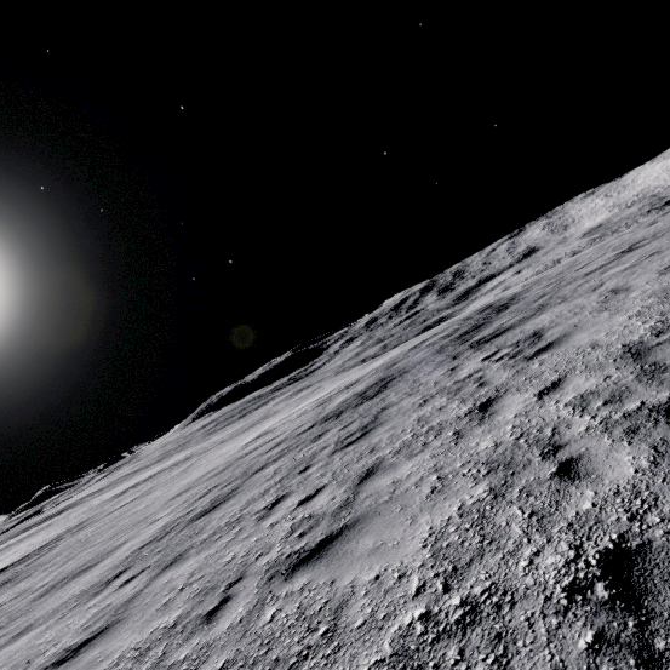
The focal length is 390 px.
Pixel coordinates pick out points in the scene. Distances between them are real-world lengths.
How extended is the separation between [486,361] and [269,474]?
6031mm

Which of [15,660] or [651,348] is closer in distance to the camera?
[651,348]

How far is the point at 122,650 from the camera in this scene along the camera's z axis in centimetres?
457

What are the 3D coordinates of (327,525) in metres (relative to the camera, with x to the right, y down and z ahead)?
(-0.10, 2.55, 5.05)

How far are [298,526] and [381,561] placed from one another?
214 cm

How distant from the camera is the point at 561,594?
2.43 metres

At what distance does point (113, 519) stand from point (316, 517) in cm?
1582

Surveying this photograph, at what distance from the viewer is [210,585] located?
5.07 m

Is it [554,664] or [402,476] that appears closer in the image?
[554,664]

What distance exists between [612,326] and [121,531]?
50.0 ft

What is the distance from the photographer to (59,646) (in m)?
5.74

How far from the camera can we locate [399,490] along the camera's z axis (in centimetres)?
498

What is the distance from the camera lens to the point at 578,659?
6.64ft

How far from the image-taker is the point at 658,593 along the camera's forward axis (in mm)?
2159

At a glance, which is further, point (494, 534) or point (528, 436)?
point (528, 436)

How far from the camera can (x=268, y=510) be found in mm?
6907

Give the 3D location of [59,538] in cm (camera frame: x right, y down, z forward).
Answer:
(-1478, 1100, 1987)

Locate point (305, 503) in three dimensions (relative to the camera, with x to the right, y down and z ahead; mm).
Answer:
(-489, 2801, 6265)

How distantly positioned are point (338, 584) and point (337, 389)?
17030mm

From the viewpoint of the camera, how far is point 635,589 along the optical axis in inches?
88.2

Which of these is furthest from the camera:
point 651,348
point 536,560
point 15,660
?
point 15,660

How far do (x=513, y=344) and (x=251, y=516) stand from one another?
7.13 m

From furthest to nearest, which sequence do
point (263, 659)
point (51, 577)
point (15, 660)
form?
point (51, 577) → point (15, 660) → point (263, 659)
